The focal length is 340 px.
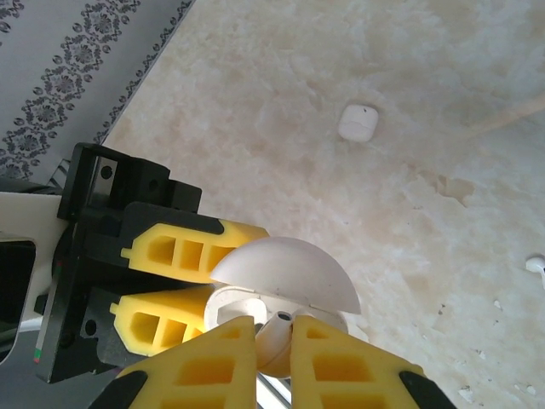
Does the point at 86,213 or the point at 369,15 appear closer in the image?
the point at 86,213

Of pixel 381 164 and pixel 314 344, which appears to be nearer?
pixel 314 344

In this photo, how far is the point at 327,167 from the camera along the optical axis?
43.7 cm

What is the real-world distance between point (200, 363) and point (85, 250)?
87 millimetres

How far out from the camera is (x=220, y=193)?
19.26 inches

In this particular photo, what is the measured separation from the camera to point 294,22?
1.621 feet

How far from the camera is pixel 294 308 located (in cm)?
10.0

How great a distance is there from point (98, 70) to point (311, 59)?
382 millimetres

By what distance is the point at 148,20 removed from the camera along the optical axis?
60.4 centimetres

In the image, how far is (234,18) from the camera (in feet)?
1.767

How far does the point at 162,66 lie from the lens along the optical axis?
22.80 inches

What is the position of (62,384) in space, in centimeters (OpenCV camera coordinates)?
(-33.1, 27.8, 52.2)

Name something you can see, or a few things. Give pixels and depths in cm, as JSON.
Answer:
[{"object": "loose earbud", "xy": [535, 264], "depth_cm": 33.7}]

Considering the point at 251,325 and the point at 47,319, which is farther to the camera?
the point at 47,319

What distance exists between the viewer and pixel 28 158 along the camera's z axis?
58.1 cm

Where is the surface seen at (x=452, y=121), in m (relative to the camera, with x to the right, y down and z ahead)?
(0.211, -0.102, 0.390)

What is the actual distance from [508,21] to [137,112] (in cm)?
54.9
